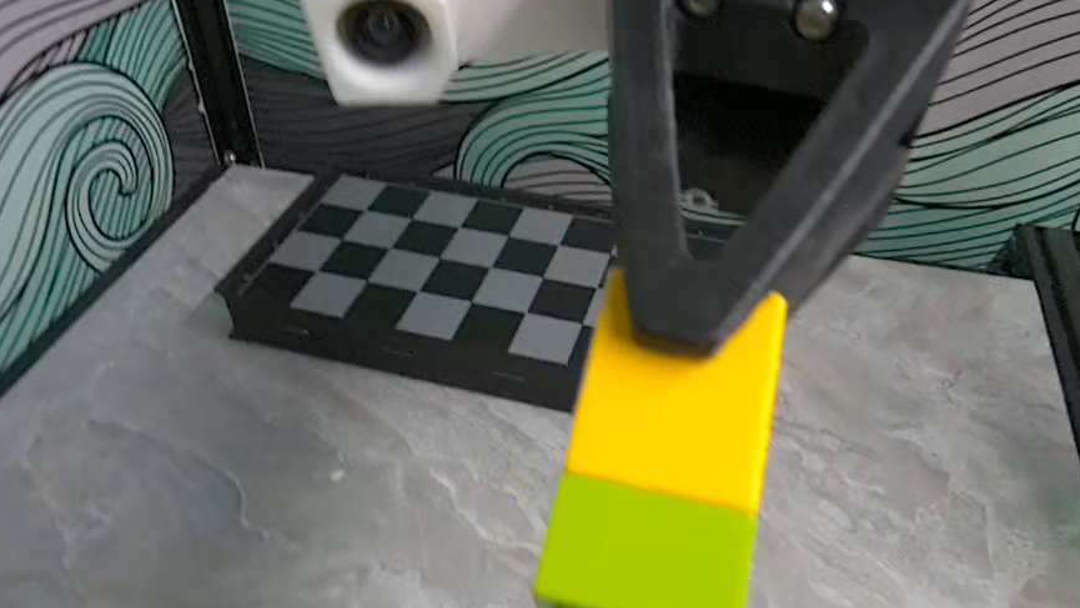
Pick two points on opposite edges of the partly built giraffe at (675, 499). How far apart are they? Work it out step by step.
Physical size ≈ 3.3 cm
Opposite edges: (561, 481), (758, 513)
Apparent size = √((758 - 561)² + (513 - 481)²) = 200 px
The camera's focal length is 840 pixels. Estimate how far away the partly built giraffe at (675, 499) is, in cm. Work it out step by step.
Distance = focal length × physical size / apparent size = 840 × 3.3 / 200 = 13.9 cm
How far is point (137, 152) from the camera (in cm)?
72.8
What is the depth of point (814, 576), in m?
0.472
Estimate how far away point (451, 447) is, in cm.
53.9
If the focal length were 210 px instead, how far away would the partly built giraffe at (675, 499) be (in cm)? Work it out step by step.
Distance = focal length × physical size / apparent size = 210 × 3.3 / 200 = 3.5 cm
